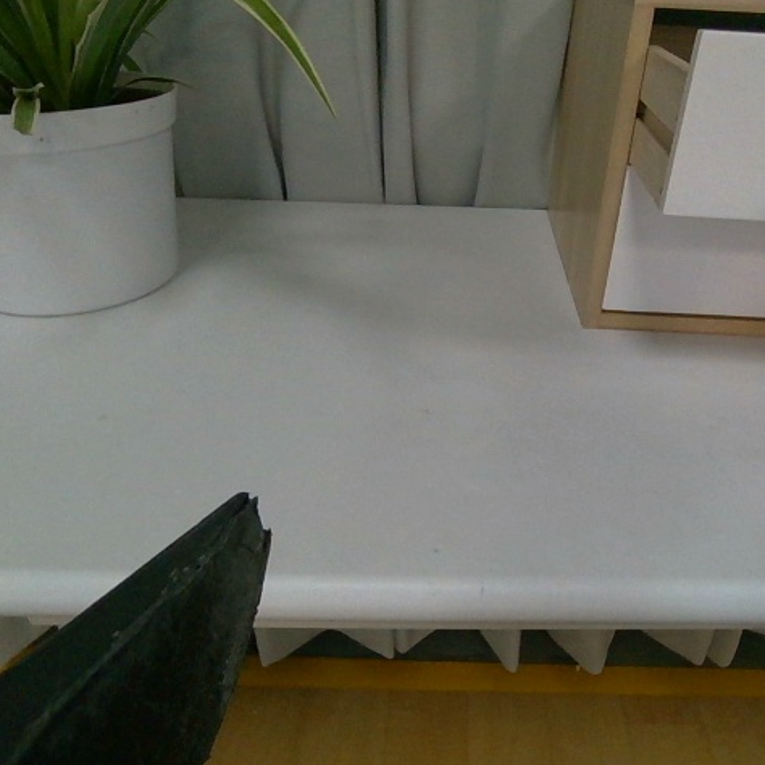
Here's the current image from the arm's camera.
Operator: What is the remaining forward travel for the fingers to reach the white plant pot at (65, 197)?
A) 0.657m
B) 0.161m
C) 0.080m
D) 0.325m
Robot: D)
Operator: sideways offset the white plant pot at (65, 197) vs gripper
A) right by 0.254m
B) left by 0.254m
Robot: B)
